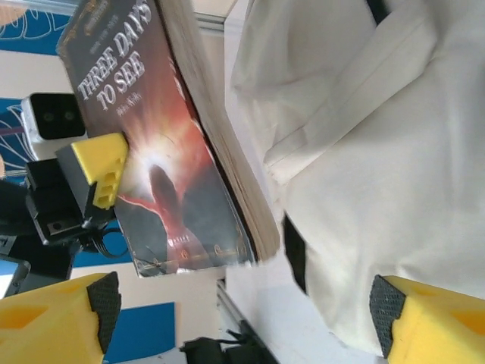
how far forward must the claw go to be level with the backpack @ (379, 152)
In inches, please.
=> approx. 5.1in
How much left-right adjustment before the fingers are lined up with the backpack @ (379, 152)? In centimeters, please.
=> right: 9.6cm
